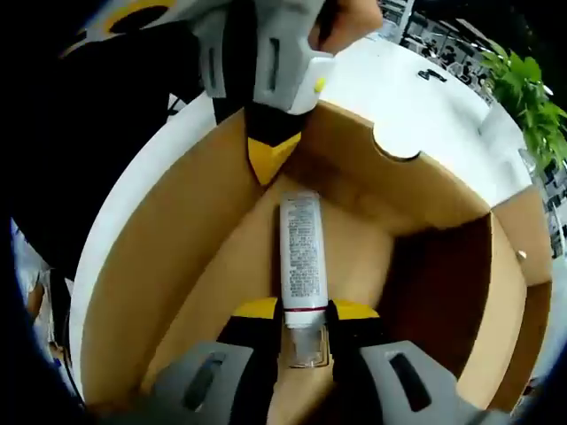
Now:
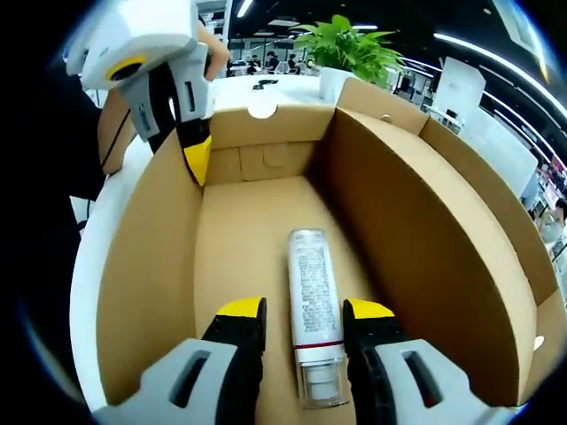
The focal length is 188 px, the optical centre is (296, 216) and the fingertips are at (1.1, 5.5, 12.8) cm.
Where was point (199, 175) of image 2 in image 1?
[262, 176]
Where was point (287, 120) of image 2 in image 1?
[417, 183]
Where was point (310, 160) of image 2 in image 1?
[412, 232]
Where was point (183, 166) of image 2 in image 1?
[242, 158]
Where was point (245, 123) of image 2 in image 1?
[358, 144]
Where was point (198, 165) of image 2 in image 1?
[263, 166]
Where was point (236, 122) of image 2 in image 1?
[344, 135]
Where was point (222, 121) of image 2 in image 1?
[326, 123]
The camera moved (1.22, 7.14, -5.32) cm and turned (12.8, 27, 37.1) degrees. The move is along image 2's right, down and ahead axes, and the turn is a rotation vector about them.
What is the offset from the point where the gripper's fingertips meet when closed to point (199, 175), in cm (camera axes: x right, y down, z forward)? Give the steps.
In image 1: (262, 176)
Lens distortion: noticeable, but triangulation still works here
Without the rotation = (262, 176) rotated by (-12.8, -27, -37.1) degrees = (152, 280)
Disparity in y = 280 − 175 = 105 px
Pixels from centre = 280 − 216 = 64 px
Depth = (focal length × move down − pixels from centre × move ahead) ÷ disparity = (188 × 7.14 − 64 × (-5.32)) ÷ 105 = (1342.32 − (-340.48)) ÷ 105 = 1682.8 ÷ 105 = 16.0 cm
Right of the camera ≈ -9.3 cm
Down from the camera ≈ -3.9 cm
Offset = (right, down, depth) − fingertips = (-9.3, -3.9, 16.0) − (1.1, 5.5, 12.8) = (-10.4, -9.4, 3.2) cm
Between the fingers? no
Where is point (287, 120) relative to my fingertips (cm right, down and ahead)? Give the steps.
In image 1: (417, 183)
Lens distortion: noticeable, but triangulation still works here
Without the rotation = (417, 183) rotated by (-12.8, -27, -37.1) degrees = (294, 195)
Disparity in y = 195 − 120 = 75 px
Pixels from centre = 195 − 216 = -21 px
Depth = (focal length × move down − pixels from centre × move ahead) ÷ disparity = (188 × 7.14 − (-21) × (-5.32)) ÷ 75 = (1342.32 − 111.72) ÷ 75 = 1230.6 ÷ 75 = 16.4 cm
Right of the camera ≈ -0.9 cm
Down from the camera ≈ -9.3 cm
Offset = (right, down, depth) − fingertips = (-0.9, -9.3, 16.4) − (1.1, 5.5, 12.8) = (-2.0, -14.8, 3.6) cm
Between the fingers? no
